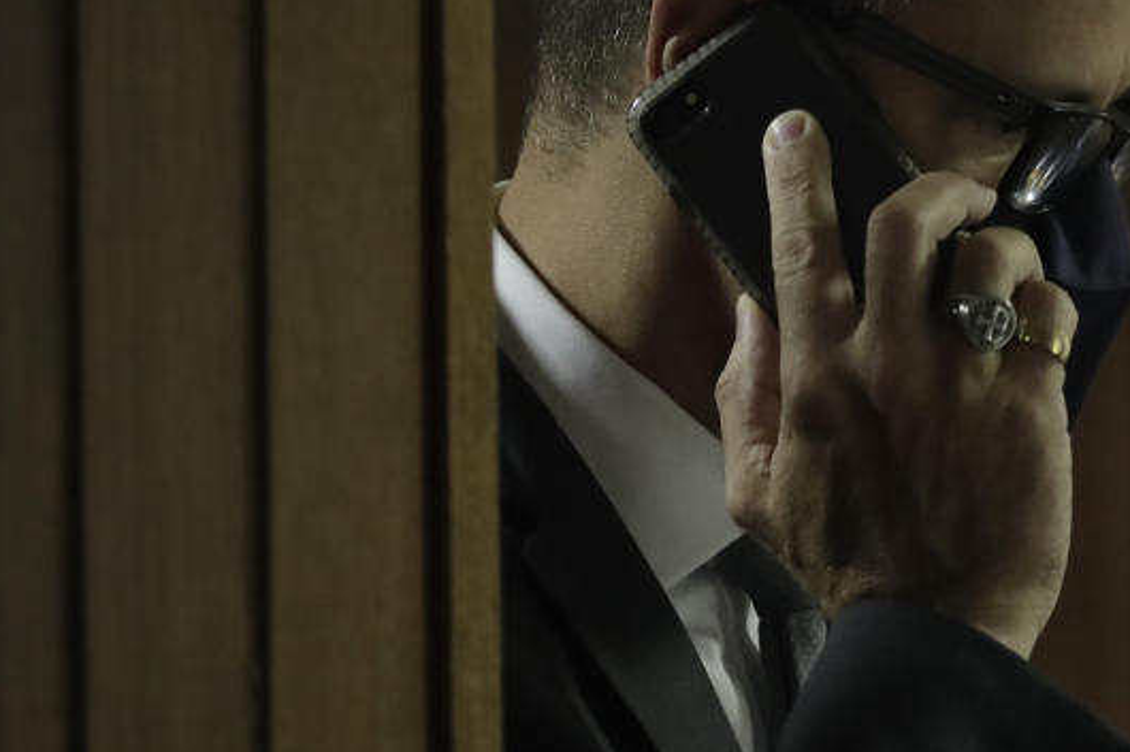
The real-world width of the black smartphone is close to 62 millimeters.
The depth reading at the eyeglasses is 962 millimeters.
